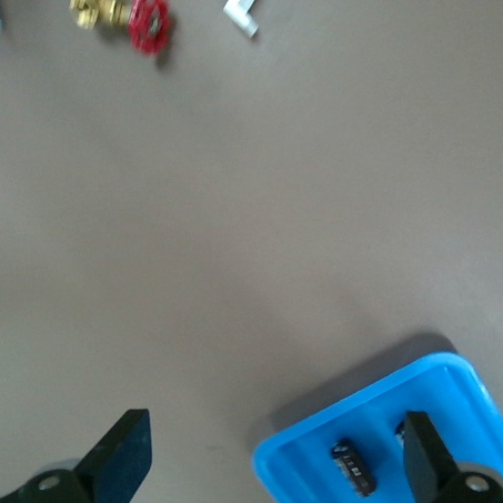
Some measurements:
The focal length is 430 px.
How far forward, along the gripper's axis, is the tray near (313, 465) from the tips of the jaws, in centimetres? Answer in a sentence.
In the pointing direction, the distance still to close between the jaws and the tray near (313, 465) is 32.6 cm.
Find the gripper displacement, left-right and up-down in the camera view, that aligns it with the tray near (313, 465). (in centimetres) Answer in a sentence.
In the plane at right angles to the fingers, the tool must move to align with the tray near (313, 465) by 2.1 cm to the right and 19.7 cm down.
